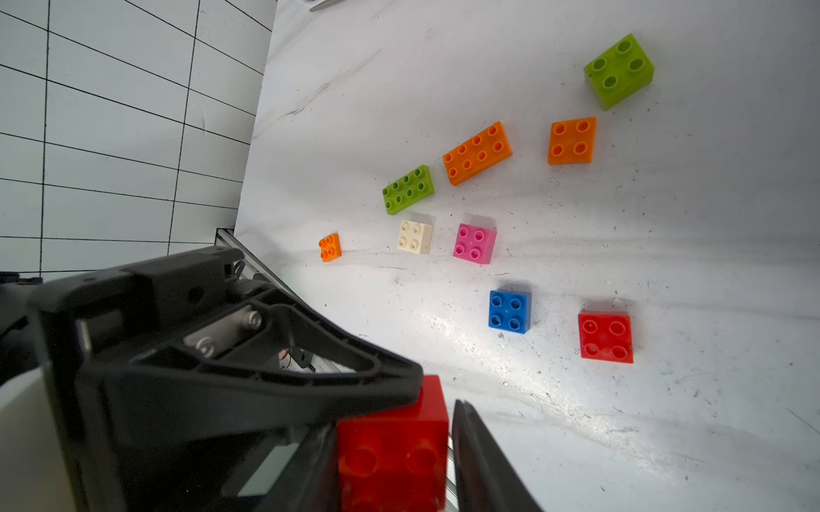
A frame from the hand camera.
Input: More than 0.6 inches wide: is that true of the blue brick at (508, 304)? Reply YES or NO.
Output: YES
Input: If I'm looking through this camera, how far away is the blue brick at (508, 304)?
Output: 254 millimeters
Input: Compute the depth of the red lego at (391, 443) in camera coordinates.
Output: 77 millimeters
